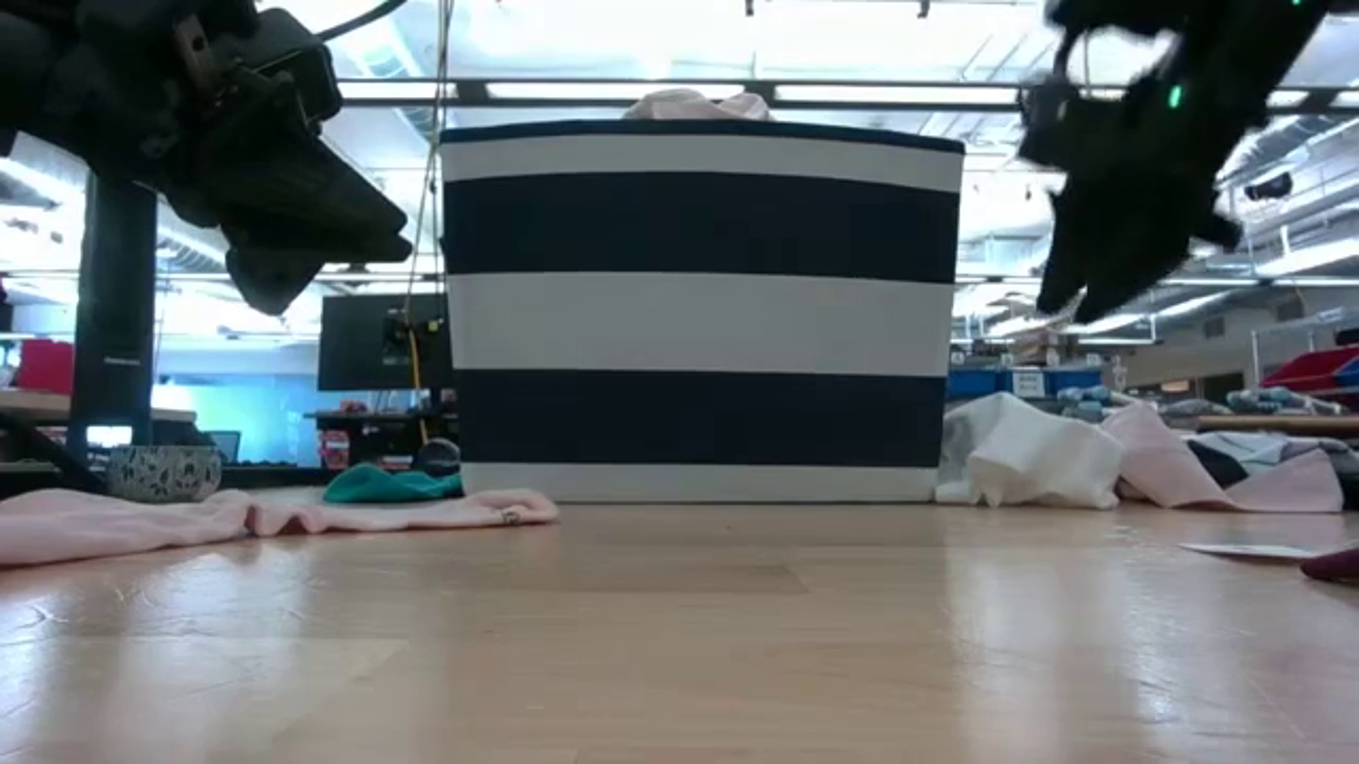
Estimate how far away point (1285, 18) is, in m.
0.354
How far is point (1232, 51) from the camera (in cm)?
36.4
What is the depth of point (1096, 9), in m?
0.379
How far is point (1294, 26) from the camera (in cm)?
35.5
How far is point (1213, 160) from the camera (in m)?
0.383
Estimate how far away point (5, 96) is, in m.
0.306
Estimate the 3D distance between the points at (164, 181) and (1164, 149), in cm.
50.9
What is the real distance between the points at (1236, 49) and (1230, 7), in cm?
2.3
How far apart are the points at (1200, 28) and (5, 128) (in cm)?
61.7
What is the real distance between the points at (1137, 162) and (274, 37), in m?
0.429
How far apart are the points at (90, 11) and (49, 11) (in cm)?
14.7
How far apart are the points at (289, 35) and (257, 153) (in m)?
0.079
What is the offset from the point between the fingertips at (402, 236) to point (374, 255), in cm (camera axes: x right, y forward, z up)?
-1.6, 0.7, -0.8
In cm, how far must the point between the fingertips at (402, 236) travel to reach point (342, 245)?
3.2
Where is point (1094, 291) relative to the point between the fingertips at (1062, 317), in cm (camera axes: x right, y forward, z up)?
2.5, 0.8, 1.8
